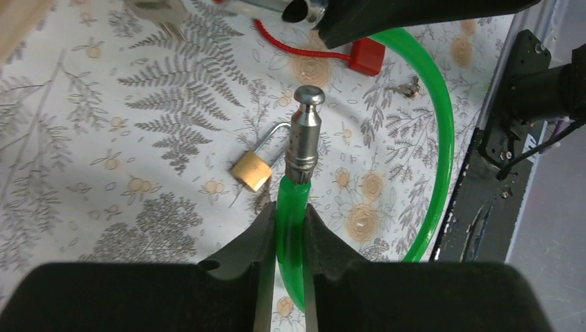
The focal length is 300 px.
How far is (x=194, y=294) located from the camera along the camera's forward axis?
1.37 inches

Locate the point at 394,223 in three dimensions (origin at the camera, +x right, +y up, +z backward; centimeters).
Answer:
(11.4, -6.2, -33.7)

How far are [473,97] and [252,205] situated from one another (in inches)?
12.69

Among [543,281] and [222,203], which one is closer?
[222,203]

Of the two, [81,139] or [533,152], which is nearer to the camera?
[81,139]

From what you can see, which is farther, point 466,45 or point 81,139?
point 466,45

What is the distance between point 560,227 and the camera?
45.2cm

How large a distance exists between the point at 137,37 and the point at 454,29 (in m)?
0.367

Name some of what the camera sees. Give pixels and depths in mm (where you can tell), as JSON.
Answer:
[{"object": "metal pin", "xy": [305, 131], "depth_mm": 91}, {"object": "green cable", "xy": [291, 228]}]

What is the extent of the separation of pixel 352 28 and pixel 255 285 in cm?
10.4

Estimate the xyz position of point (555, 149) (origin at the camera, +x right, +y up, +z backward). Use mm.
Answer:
(400, 30, -451)

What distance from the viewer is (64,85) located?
0.732 feet

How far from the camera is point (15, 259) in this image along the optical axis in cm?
21.1

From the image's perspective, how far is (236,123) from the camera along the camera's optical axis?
272 millimetres

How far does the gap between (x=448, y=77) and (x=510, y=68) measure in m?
0.109

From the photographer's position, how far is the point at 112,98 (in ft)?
0.771

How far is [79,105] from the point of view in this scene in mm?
226

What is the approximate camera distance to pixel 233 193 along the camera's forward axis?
0.886 ft
